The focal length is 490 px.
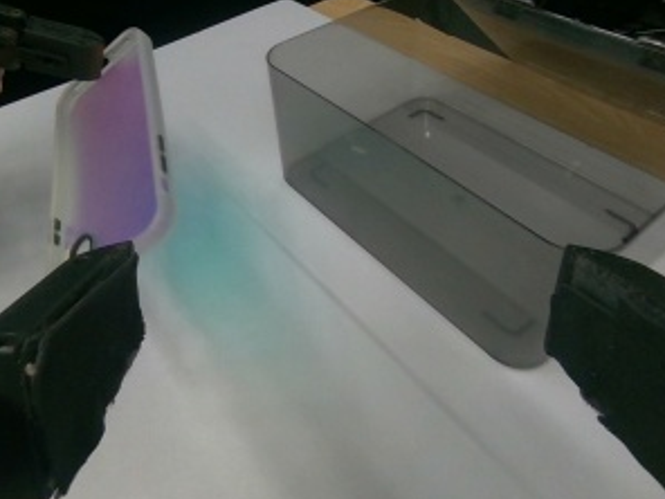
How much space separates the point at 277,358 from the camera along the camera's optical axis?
0.898ft

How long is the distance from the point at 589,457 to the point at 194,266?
0.242 m

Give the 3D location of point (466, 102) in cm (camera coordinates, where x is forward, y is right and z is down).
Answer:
(42.1, 11.2, -12.5)

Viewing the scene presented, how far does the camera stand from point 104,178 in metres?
0.231

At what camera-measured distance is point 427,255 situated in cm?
26.8

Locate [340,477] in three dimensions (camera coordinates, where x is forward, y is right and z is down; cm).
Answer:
(23.3, 0.3, 10.8)

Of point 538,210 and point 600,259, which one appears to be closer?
point 600,259

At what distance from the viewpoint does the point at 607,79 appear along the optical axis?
31.5cm

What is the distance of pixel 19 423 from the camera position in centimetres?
5.9

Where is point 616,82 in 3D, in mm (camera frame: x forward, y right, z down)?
(311, 174, -103)

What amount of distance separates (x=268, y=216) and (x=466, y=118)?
0.191m

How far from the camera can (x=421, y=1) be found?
0.365 meters

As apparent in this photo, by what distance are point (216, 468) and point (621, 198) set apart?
31.2 centimetres

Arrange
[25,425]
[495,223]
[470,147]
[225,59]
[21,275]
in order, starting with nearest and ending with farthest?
[25,425] → [495,223] → [21,275] → [470,147] → [225,59]

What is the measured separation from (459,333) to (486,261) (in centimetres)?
6.5

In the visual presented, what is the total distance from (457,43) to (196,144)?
0.223m

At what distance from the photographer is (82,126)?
0.869 feet

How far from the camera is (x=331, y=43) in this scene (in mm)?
335

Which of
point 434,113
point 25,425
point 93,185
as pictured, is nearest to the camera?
point 25,425

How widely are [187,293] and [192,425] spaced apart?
86mm

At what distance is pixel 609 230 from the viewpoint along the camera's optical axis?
1.084ft

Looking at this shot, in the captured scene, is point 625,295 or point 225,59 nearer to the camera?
point 625,295
